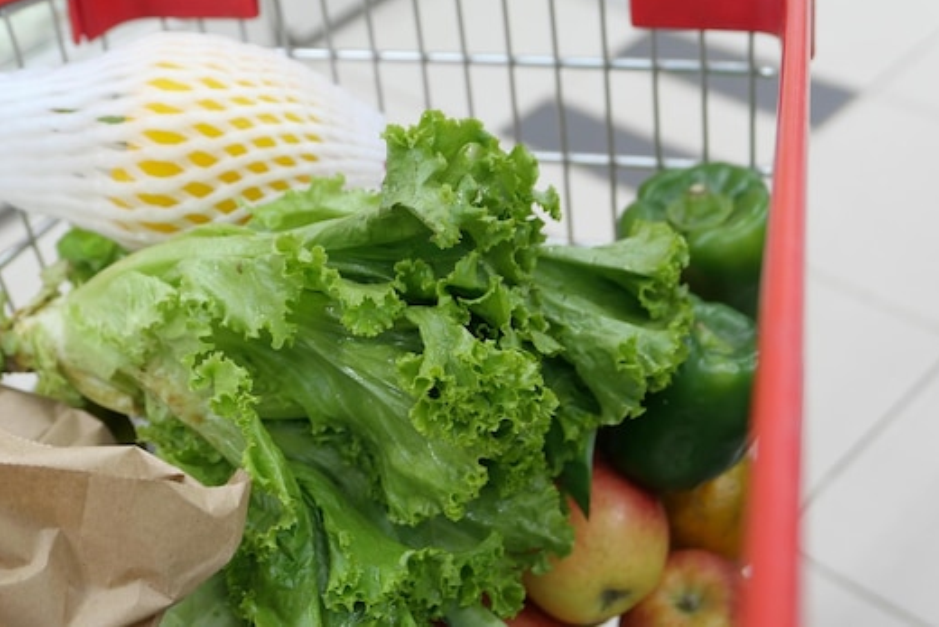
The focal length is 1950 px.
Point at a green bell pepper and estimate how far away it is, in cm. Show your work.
Pixel: (692, 409)
Opposite edges: (645, 485), (748, 317)
Size in the image = sqrt((748 - 645)**2 + (485 - 317)**2) = 197 px
Physical size ~ 8.9 cm
Depth = focal length * physical size / size in the image = 1950 * 8.9 / 197 = 88.1 cm
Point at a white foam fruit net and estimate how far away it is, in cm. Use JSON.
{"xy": [152, 136], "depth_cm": 89.3}
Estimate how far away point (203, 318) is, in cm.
80.3
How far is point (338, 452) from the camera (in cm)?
83.5
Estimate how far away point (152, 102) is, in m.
0.90
